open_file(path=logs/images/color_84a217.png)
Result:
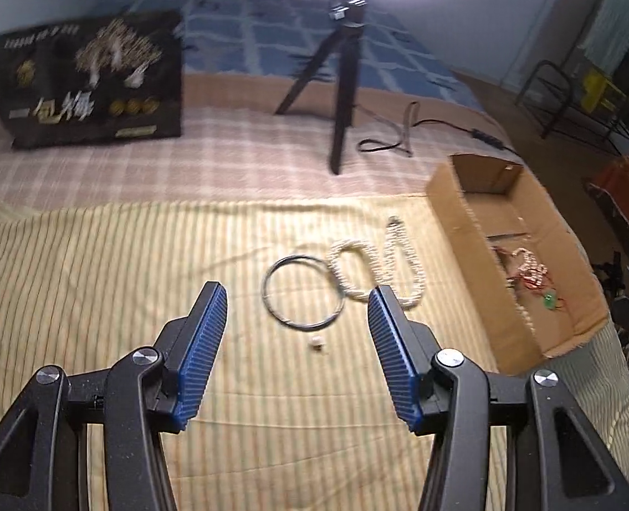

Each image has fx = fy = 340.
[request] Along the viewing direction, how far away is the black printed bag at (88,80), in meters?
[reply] Roughly 0.269 meters.
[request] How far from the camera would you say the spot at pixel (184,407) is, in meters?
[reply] Roughly 0.072 meters.
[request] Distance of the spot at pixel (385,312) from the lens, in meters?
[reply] Roughly 0.104 meters.
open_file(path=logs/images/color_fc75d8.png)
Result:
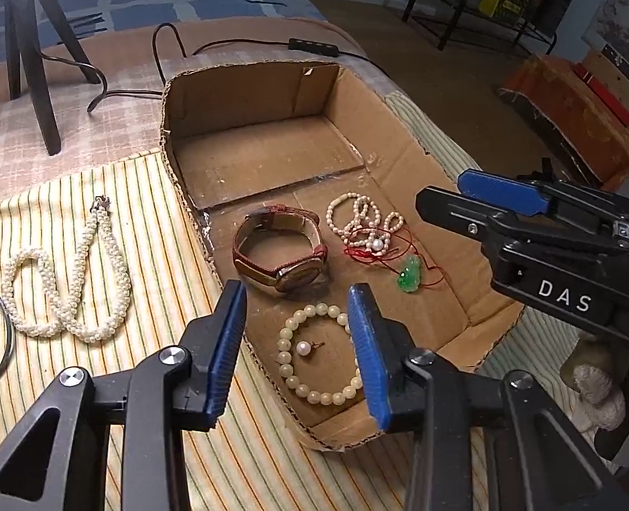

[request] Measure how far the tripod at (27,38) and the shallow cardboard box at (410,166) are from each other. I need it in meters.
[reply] Roughly 0.337 meters.
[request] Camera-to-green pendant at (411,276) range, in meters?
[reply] Roughly 0.241 meters.
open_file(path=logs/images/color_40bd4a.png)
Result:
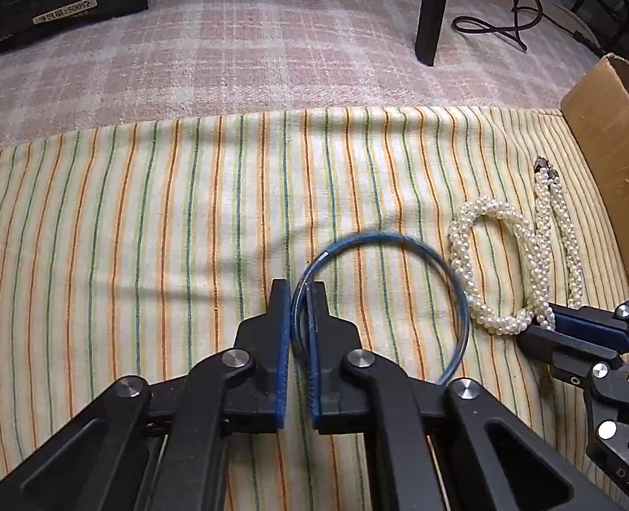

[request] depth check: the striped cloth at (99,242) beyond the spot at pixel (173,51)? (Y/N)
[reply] N.
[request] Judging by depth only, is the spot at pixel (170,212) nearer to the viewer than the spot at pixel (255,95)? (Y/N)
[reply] Y.
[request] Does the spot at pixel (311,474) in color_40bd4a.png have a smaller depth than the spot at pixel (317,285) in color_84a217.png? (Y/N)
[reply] Y.
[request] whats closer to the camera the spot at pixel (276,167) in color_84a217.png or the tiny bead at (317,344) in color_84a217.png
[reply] The tiny bead at (317,344) in color_84a217.png.
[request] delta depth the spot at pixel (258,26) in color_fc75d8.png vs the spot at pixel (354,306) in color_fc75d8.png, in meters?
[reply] Roughly 0.303 meters.
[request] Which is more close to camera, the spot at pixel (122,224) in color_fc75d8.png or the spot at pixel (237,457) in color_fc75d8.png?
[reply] The spot at pixel (237,457) in color_fc75d8.png.
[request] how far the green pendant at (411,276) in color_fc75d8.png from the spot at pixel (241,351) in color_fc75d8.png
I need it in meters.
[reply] Roughly 0.128 meters.
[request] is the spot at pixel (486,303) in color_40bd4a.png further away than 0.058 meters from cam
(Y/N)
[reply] Y.
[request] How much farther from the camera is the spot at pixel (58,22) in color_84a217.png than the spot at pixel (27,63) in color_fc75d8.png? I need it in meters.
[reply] 0.041 meters.
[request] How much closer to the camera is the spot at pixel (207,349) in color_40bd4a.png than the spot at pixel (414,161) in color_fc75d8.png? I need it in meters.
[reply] 0.142 meters.
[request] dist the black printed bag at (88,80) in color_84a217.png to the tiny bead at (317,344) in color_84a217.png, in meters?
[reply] Roughly 0.350 meters.
